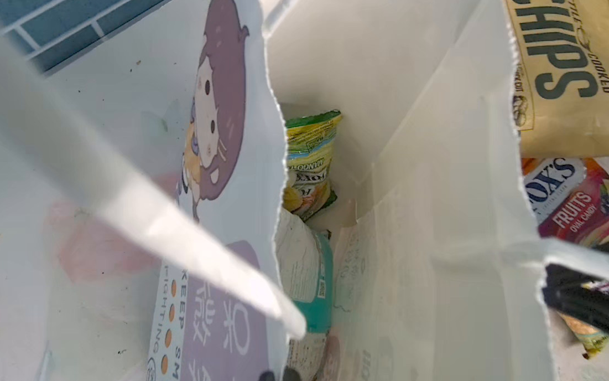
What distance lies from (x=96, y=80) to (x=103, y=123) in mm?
49

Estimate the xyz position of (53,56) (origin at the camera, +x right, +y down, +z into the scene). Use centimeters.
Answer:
(-28.3, -14.1, 39.0)

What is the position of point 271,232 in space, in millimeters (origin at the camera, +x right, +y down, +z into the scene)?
(-9, 10, 92)

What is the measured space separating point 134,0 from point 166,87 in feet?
0.375

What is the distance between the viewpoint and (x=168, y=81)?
0.385m

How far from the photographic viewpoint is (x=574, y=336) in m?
0.358

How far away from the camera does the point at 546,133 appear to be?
328mm

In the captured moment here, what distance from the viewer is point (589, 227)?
345 millimetres

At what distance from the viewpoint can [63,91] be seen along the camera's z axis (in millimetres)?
373

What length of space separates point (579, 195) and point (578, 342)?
122mm

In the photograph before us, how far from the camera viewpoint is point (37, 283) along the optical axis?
331 millimetres

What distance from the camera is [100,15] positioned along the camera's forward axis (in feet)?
1.282

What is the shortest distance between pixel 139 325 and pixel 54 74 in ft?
0.894

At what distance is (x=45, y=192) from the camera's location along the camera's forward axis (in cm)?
34.9

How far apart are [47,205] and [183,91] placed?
0.169m

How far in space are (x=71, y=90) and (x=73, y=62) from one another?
3.1 centimetres

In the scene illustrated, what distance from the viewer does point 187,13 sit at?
0.405 meters

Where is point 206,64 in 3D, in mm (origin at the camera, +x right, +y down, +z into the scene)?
(-36, -42, 128)
